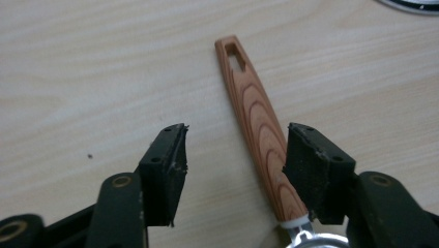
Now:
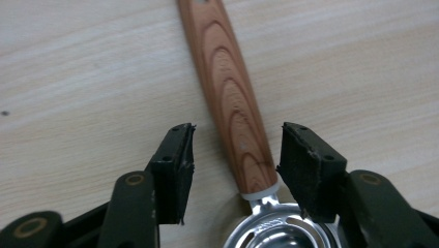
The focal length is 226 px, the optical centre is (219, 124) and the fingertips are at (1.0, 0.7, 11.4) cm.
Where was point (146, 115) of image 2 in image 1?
[197, 157]
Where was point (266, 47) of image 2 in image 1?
[290, 101]
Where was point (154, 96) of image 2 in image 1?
[204, 141]
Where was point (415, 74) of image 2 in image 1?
[418, 118]
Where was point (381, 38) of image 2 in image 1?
[382, 91]
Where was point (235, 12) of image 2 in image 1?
[265, 78]
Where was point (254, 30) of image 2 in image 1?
[279, 89]
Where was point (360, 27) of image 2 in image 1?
[363, 83]
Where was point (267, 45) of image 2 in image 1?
[291, 100]
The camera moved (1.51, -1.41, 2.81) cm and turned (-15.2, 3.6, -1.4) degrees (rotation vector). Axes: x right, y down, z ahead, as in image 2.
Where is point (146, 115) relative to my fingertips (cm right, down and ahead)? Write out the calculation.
Match in image 1: (197, 157)
Lens distortion: small
Without the rotation = (197, 157) rotated by (15.2, -3.6, 1.4) degrees = (182, 96)
Parallax in x = 182 − 146 = 36 px
Pixels from centre = 182 − 219 = -37 px
Depth = (focal length × move right − pixels from centre × move ahead) ÷ parallax = (226 × 1.51 − (-37) × 2.81) ÷ 36 = (341.26 − (-103.97)) ÷ 36 = 445.23 ÷ 36 = 12.4 cm
Right of the camera = (x − centre x) × depth ÷ focal length = (146 − 219) × 12.4 ÷ 226 = -4.0 cm
Down from the camera = (y − centre y) × depth ÷ focal length = (115 − 124) × 12.4 ÷ 226 = -0.5 cm
From the fingertips = (right, down, depth) − fingertips = (-4.0, -0.5, 12.4) − (1.0, 0.7, 11.4) = (-5.0, -1.2, 1.0) cm
If I closed now, would that point be between the fingertips? maybe
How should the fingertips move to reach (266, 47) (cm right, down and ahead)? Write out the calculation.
Match in image 1: (290, 101)
Lens distortion: small
Without the rotation = (290, 101) rotated by (15.2, -3.6, 1.4) degrees = (280, 40)
Parallax in x = 280 − 266 = 14 px
Pixels from centre = 280 − 219 = 61 px
Depth = (focal length × move right − pixels from centre × move ahead) ÷ parallax = (226 × 1.51 − 61 × 2.81) ÷ 14 = (341.26 − 171.41) ÷ 14 = 169.85 ÷ 14 = 12.1 cm
Right of the camera = (x − centre x) × depth ÷ focal length = (266 − 219) × 12.1 ÷ 226 = 2.5 cm
Down from the camera = (y − centre y) × depth ÷ focal length = (47 − 124) × 12.1 ÷ 226 = -4.1 cm
From the fingertips = (right, down, depth) − fingertips = (2.5, -4.1, 12.1) − (1.0, 0.7, 11.4) = (1.5, -4.8, 0.7) cm
If I closed now, would that point be between the fingertips? no
